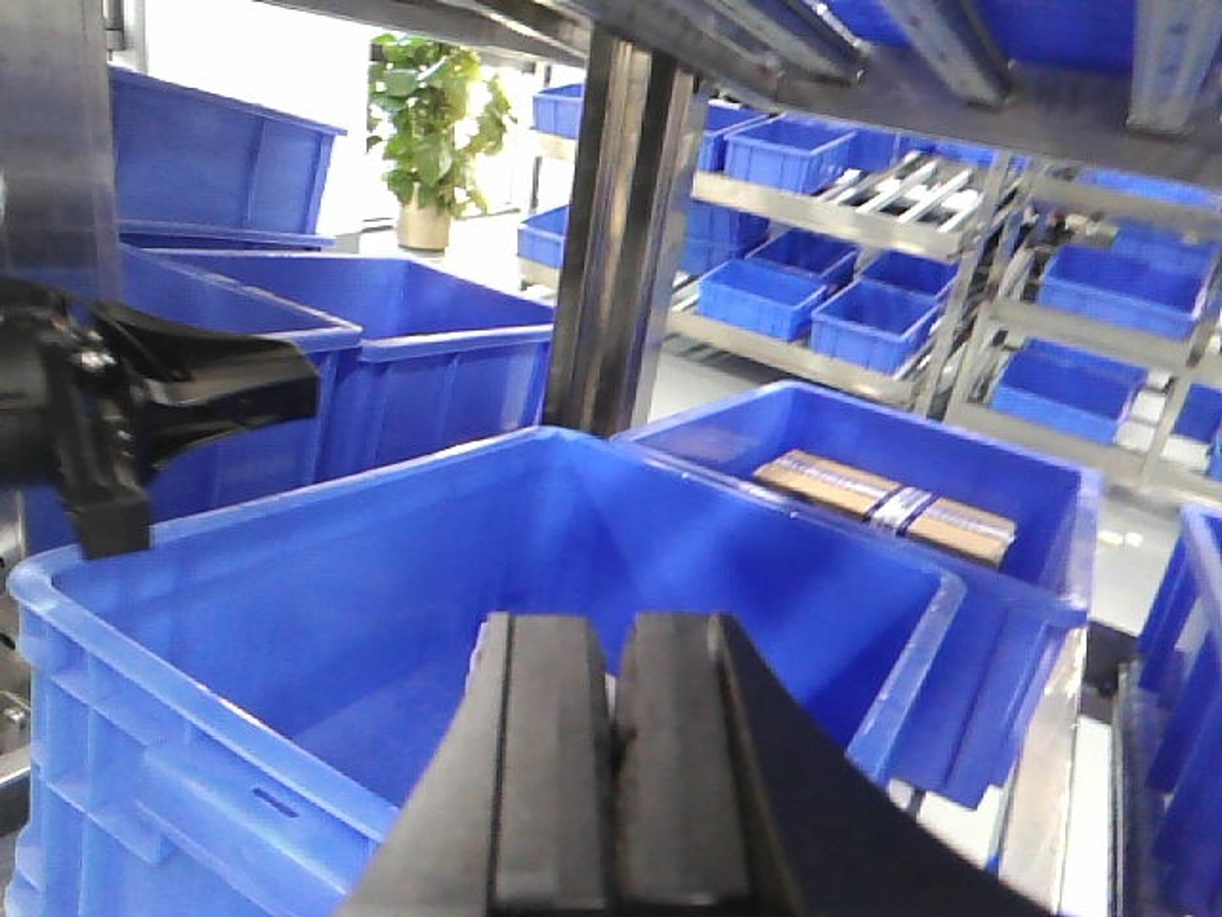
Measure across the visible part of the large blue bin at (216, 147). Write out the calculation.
Real span ≈ 17.5 cm
Opposite edges: (198, 237), (227, 97)
Span in pixels = sqrt((227 - 198)^2 + (237 - 97)^2) = 143 px
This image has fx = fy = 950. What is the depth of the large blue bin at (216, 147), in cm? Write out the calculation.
Depth = focal length * real span / span in pixels = 950 * 17.5 / 143 = 116.3 cm
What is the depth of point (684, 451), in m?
0.87
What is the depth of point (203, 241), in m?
1.21
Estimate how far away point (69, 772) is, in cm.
38.1
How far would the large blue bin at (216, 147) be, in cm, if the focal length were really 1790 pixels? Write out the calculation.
Depth = focal length * real span / span in pixels = 1790 * 17.5 / 143 = 219.1 cm
